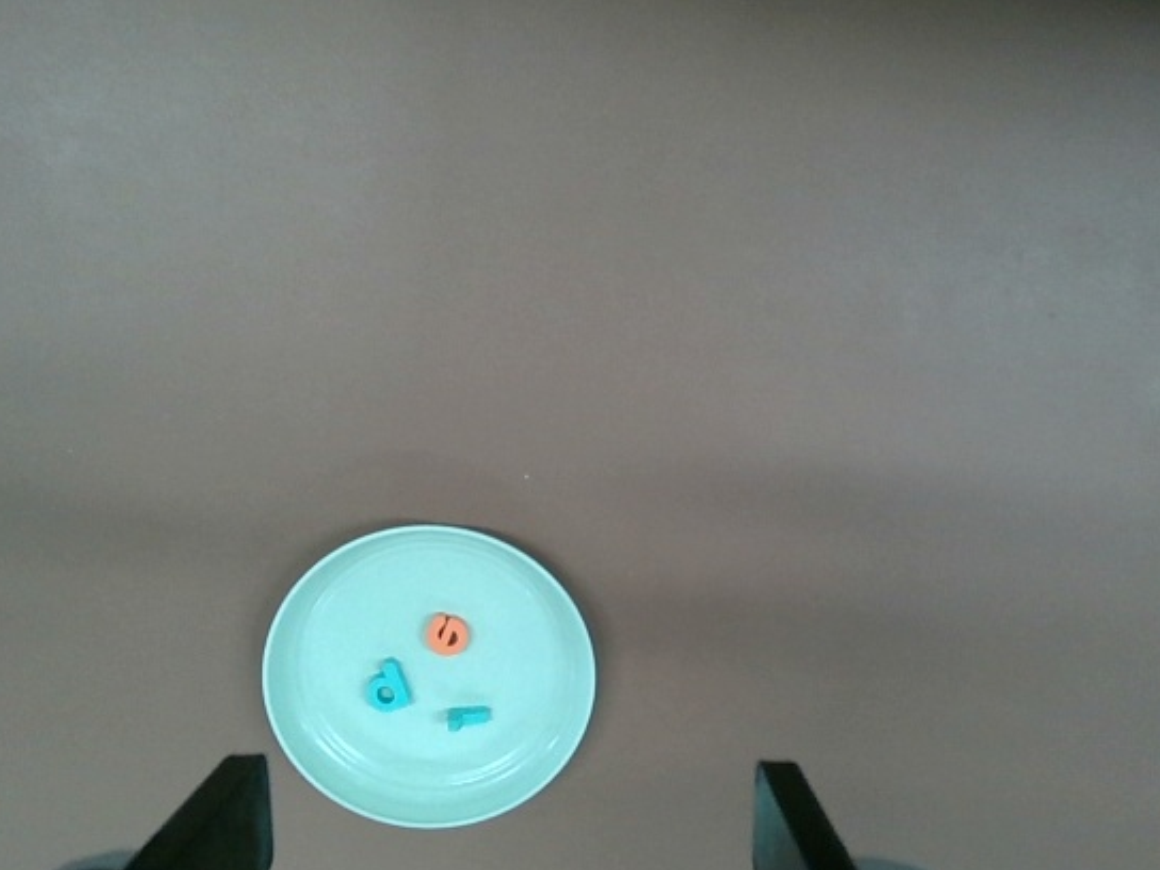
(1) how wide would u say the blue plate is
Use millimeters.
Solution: 198 mm
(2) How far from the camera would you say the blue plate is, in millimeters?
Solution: 524 mm
